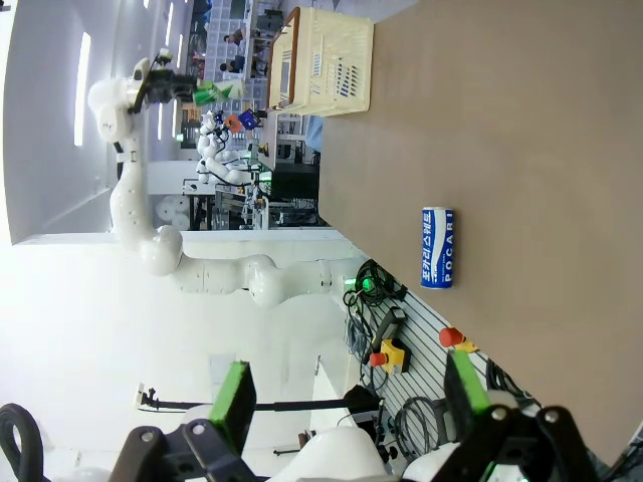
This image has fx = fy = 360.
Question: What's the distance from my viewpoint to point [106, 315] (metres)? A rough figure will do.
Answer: 1.82 metres.

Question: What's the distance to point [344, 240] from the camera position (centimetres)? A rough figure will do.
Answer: 218 centimetres.

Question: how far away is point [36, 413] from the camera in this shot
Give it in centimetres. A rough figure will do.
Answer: 182 centimetres.

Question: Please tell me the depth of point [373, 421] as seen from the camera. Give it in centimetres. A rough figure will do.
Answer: 116 centimetres.

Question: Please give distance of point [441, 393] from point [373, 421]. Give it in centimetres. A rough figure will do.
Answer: 45 centimetres.

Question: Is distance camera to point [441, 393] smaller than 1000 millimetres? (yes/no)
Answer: Yes.

